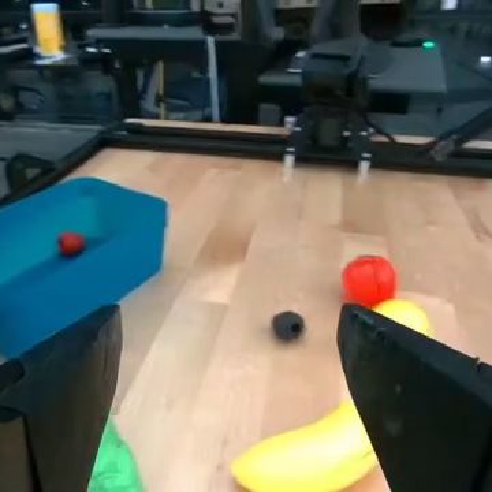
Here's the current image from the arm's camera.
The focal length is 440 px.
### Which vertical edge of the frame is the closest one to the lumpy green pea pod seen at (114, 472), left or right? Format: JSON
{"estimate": "left"}

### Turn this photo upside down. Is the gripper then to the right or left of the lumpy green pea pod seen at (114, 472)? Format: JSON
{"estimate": "left"}

